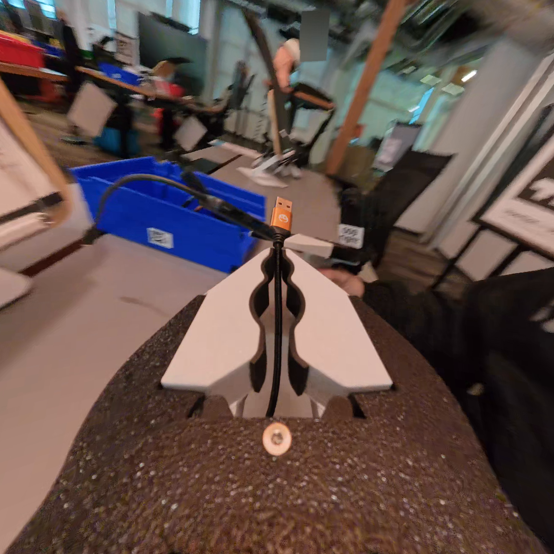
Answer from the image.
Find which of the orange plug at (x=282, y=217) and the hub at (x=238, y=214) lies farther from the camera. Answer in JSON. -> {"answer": "hub"}
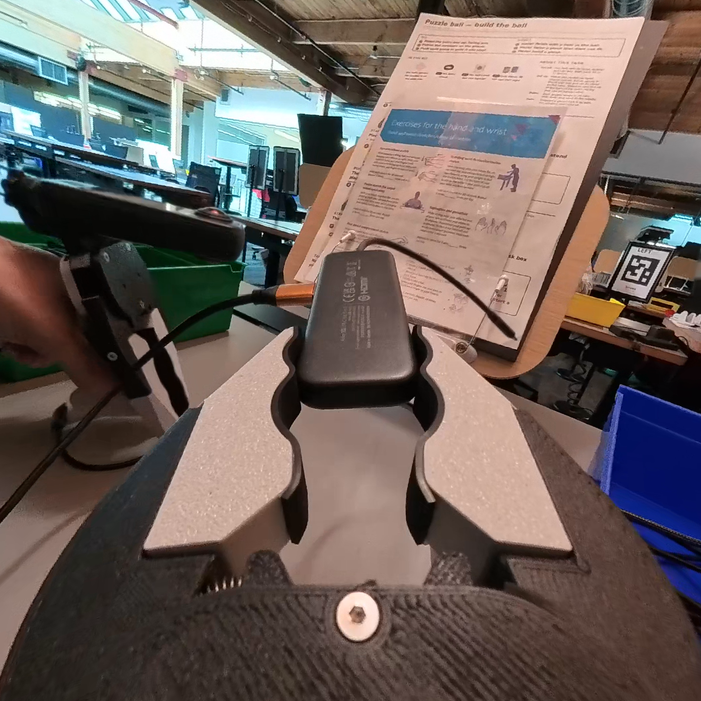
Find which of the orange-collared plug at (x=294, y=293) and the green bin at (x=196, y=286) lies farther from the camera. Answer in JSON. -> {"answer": "green bin"}
